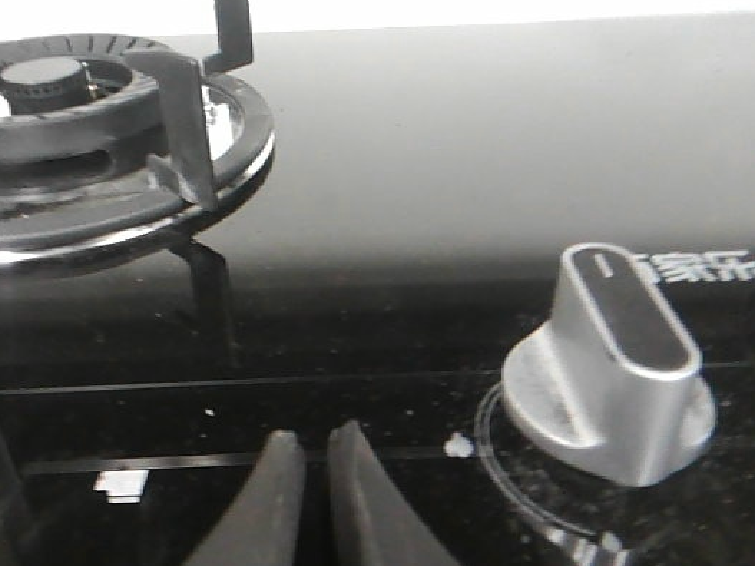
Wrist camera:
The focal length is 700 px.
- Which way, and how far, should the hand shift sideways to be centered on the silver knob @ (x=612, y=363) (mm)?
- 55 millimeters to the right.
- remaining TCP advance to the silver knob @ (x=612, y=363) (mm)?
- Around 18 millimeters.
